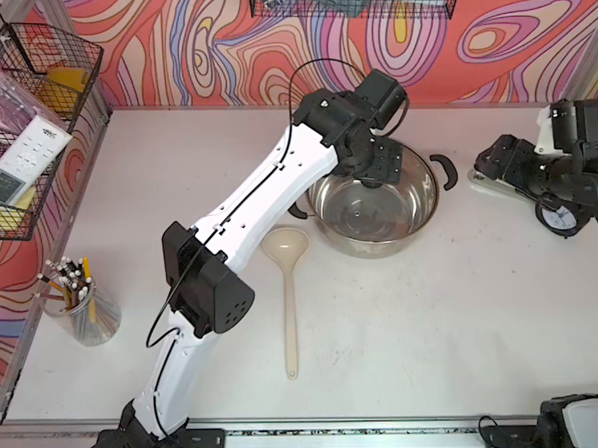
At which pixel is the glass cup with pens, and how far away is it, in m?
(70, 281), 0.750 m
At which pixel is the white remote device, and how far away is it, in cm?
(38, 146), 69.5 cm
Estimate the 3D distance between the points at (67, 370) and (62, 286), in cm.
19.4
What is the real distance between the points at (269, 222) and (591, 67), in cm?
97.3
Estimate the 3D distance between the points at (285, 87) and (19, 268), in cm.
68.5
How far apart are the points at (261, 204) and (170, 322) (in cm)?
19.5
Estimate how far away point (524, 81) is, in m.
1.22
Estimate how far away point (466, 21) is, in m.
1.09
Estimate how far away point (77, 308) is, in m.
0.76
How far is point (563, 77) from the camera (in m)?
1.21
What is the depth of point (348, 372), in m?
0.83
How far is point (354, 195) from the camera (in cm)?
102.7
